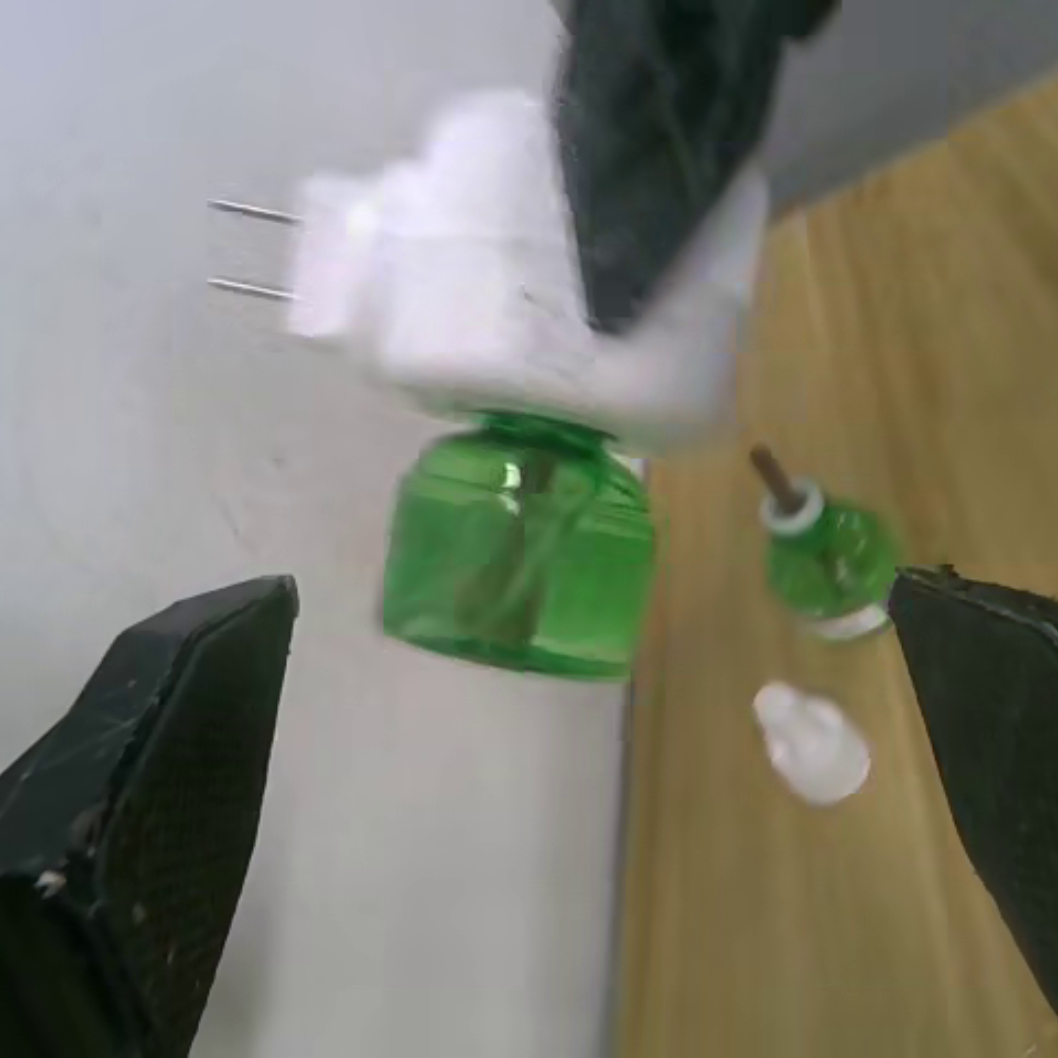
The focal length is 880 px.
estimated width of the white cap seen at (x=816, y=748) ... 1.1 inches
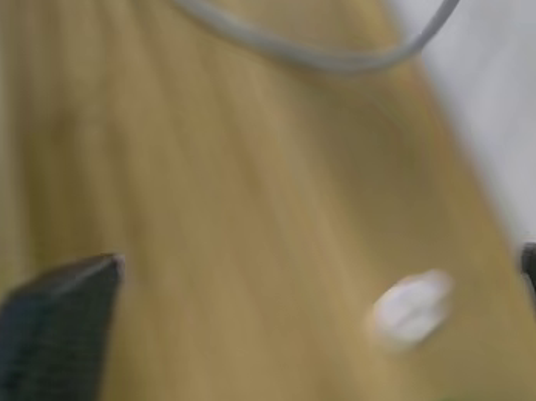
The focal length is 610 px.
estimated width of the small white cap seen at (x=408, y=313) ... 1.0 inches
